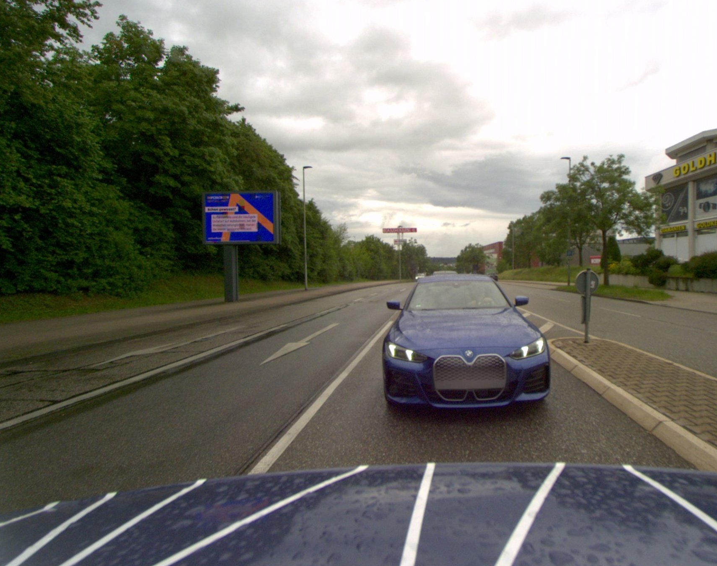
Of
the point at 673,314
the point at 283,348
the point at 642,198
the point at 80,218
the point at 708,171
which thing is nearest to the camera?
the point at 283,348

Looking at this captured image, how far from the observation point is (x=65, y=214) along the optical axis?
16.1 m

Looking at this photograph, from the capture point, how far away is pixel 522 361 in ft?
11.7

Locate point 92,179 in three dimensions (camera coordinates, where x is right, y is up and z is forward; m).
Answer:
(-11.62, 4.73, 19.99)

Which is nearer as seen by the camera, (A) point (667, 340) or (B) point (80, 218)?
(A) point (667, 340)

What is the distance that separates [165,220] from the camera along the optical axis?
23.6 metres

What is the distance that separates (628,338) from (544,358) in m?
5.85

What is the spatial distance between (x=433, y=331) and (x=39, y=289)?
18539mm

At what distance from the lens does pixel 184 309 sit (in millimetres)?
18587

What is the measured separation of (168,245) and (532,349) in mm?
25866

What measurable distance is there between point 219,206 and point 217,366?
49.7 ft

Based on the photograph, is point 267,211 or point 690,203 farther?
point 690,203

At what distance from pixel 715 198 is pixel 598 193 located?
14.1m

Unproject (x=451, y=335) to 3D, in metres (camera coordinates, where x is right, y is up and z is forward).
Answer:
(1.08, -0.60, 4.20)

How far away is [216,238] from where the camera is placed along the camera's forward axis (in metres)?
21.5

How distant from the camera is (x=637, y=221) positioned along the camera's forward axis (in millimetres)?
23334

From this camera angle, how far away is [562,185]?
78.8ft

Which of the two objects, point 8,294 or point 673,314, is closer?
point 673,314

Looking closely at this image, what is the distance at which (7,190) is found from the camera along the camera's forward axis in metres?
14.2

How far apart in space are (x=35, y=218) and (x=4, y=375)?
11159 millimetres

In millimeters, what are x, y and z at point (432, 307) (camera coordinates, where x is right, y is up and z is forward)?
(1263, -403, 6101)

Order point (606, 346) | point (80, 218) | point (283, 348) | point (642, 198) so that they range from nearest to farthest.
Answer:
point (606, 346)
point (283, 348)
point (80, 218)
point (642, 198)

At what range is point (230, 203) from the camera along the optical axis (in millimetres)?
21277
